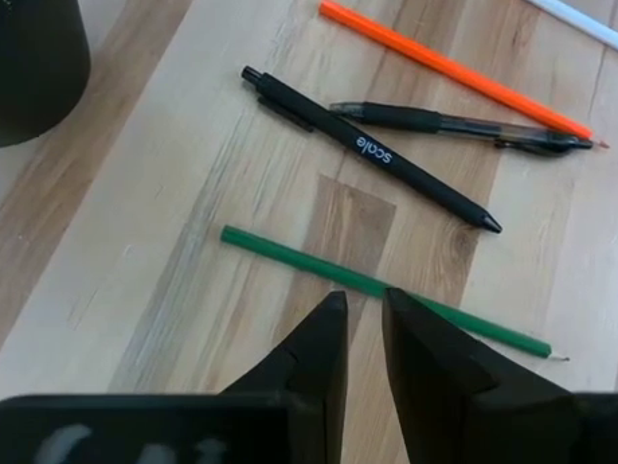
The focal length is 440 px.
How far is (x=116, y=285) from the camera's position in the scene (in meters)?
0.185

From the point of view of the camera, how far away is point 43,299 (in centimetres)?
18.0

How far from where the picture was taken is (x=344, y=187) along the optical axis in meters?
0.210

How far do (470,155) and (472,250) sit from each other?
51 millimetres

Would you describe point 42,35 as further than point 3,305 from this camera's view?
No

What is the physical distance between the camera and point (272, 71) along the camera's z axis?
0.715 ft

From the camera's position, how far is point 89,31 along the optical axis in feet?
0.686

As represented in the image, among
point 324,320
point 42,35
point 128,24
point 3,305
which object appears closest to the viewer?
point 324,320

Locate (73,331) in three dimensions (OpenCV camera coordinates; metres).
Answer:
(-0.096, 0.041, 0.179)

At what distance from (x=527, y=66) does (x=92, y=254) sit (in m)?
0.245

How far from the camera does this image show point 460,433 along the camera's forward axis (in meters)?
0.060

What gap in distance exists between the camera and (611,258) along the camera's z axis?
22.2 cm

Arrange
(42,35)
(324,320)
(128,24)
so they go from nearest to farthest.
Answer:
1. (324,320)
2. (42,35)
3. (128,24)

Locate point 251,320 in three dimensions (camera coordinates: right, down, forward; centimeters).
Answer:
(-2.5, 3.9, 19.0)

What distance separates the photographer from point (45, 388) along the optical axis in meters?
0.173

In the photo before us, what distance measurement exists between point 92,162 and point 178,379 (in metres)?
0.102

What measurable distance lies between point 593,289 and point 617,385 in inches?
1.86

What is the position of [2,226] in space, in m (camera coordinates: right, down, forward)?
(-0.128, -0.002, 0.184)

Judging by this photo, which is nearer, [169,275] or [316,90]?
[169,275]

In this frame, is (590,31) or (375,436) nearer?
(375,436)

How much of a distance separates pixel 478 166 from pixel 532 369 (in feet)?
0.338

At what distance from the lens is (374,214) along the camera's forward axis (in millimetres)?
209

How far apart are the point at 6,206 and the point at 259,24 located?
0.475 ft
